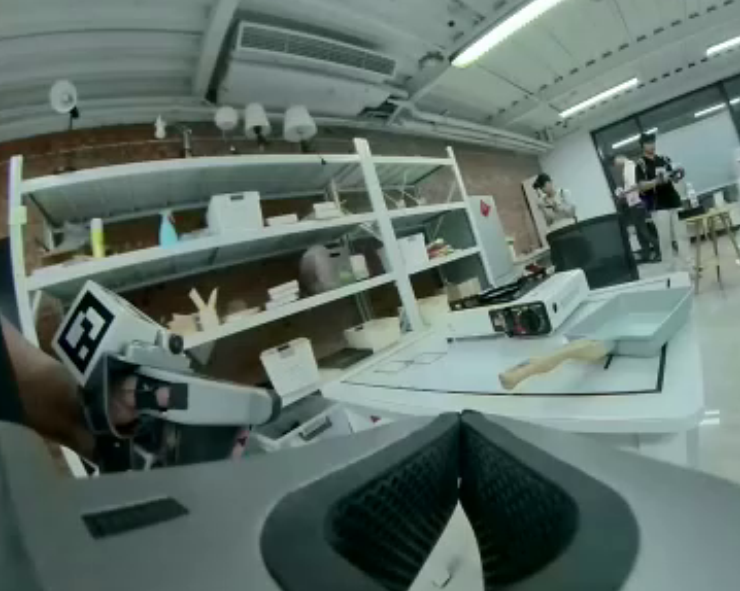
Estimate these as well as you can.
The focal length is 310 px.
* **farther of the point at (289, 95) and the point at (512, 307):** the point at (289, 95)
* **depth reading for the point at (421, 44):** 7 ft
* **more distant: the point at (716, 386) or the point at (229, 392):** the point at (716, 386)
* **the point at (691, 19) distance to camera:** 5 ft
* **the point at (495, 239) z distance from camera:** 9 ft
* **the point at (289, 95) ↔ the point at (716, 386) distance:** 11 ft
